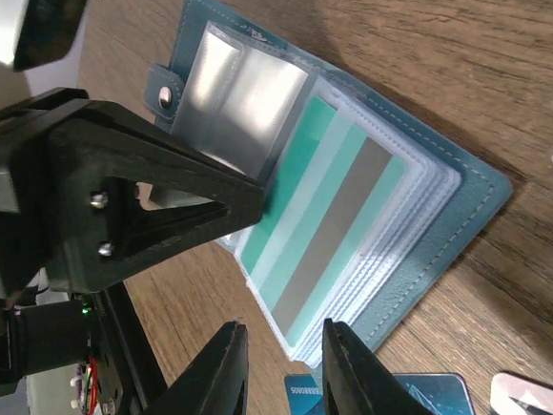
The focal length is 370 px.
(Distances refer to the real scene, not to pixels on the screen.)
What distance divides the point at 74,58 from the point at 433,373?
1.788 ft

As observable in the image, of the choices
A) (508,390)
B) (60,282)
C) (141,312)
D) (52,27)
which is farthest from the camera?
(141,312)

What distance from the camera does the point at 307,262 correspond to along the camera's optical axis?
142 mm

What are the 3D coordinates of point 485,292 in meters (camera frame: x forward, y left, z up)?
(0.107, -0.061, -0.025)

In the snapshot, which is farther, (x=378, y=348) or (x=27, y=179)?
(x=378, y=348)

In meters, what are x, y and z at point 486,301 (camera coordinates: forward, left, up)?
(0.107, -0.061, -0.027)

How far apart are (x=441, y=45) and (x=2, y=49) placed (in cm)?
13.4

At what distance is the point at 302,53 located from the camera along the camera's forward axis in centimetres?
14.7

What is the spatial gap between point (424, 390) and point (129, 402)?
11.19 inches

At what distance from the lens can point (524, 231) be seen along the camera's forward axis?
0.100 meters

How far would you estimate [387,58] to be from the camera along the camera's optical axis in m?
0.132

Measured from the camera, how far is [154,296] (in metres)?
0.284

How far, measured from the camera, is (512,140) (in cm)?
10.2

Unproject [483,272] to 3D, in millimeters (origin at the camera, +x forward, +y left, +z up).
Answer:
(107, -61, -19)

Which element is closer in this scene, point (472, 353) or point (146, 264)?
point (472, 353)

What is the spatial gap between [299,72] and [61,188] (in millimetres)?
95

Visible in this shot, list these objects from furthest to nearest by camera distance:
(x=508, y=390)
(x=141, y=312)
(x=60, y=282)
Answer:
(x=141, y=312)
(x=60, y=282)
(x=508, y=390)

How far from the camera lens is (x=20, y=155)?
0.352 feet

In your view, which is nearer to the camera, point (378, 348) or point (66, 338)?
point (378, 348)

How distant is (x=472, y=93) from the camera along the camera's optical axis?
110 mm

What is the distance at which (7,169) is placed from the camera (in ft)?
0.337

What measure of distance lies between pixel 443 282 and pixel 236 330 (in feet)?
0.227

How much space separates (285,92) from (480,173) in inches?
3.04
